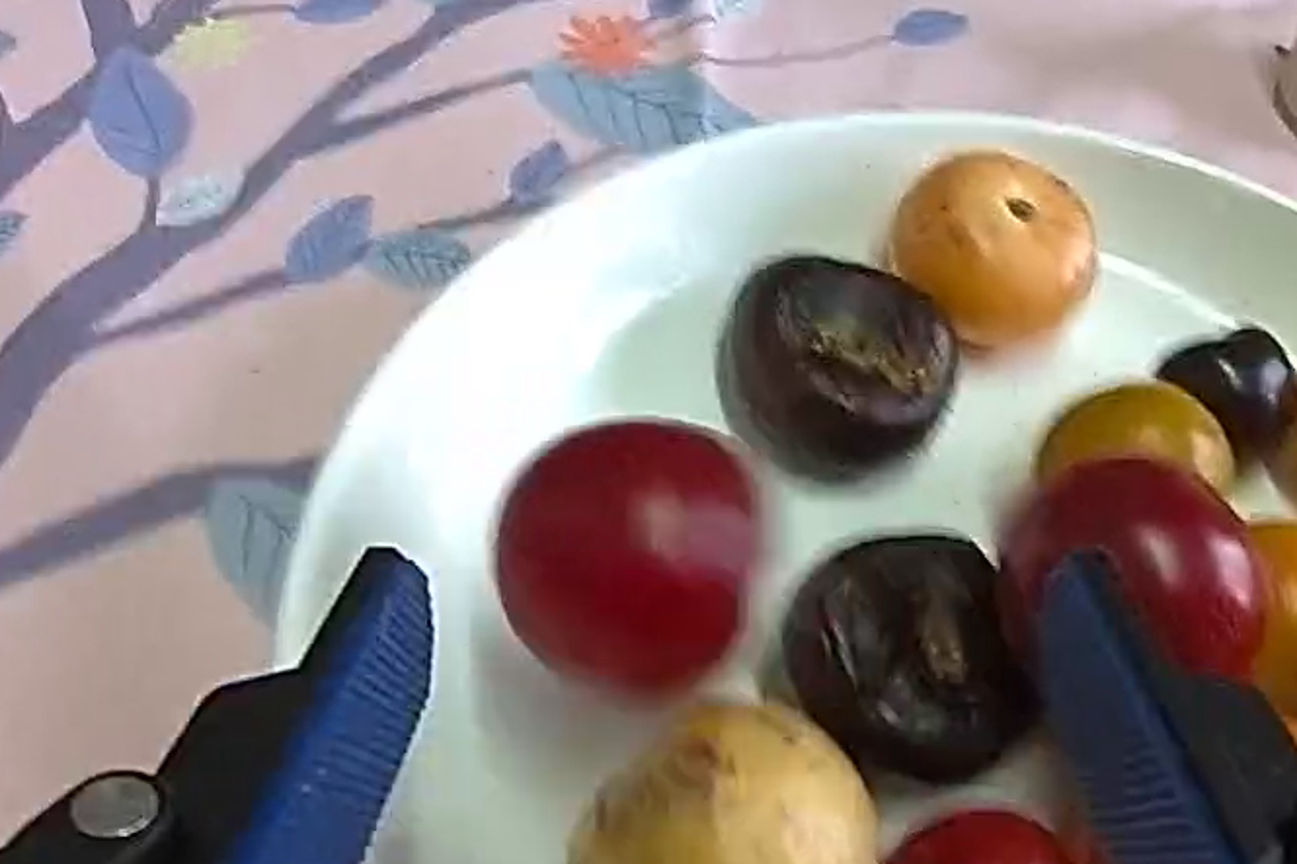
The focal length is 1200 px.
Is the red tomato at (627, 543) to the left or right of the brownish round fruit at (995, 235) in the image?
Left
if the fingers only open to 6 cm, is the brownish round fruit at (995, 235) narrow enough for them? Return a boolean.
True
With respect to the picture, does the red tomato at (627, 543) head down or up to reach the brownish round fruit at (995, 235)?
Up
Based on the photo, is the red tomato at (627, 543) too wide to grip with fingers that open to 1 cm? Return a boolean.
True
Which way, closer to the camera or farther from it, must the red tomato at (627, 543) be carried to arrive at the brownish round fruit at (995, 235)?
Farther
